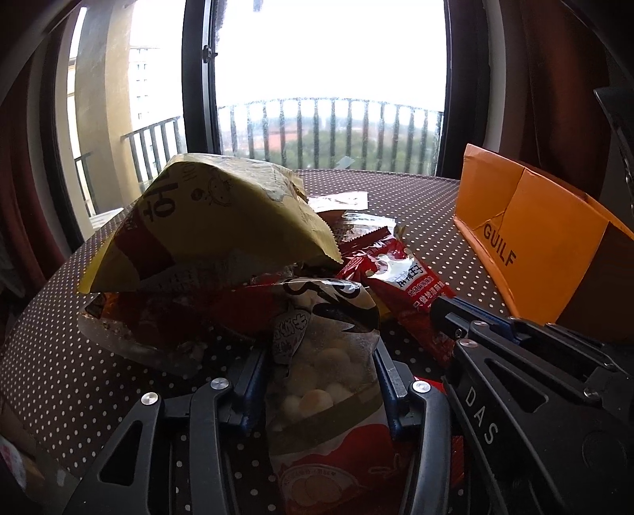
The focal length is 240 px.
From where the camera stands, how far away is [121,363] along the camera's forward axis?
12.8cm

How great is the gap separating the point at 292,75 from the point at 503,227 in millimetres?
660

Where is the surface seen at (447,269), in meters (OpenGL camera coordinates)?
(0.127, 0.006, -0.226)

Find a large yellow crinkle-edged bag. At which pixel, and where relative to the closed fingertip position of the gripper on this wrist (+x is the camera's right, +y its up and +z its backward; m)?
(222, 226), offset (-0.051, 0.061, 0.011)

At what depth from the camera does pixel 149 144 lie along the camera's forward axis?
5.401ft

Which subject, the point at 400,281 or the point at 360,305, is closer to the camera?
the point at 360,305

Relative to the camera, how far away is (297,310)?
0.312 feet

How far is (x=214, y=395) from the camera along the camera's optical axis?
0.219ft

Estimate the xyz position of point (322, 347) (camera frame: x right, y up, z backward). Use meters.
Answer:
(0.000, -0.027, -0.091)

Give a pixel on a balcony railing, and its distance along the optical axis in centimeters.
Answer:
(329, 127), 63.3 centimeters

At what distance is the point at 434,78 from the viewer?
0.514m

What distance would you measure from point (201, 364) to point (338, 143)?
2.335 feet

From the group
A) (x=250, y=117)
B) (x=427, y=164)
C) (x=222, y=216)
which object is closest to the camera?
(x=222, y=216)

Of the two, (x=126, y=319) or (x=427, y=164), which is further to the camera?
(x=427, y=164)

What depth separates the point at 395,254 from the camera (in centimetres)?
17.4

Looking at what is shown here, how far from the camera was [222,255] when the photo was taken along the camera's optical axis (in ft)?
0.413

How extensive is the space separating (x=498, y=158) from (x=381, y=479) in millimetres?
287

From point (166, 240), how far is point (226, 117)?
662mm

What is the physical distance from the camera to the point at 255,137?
62.9 centimetres
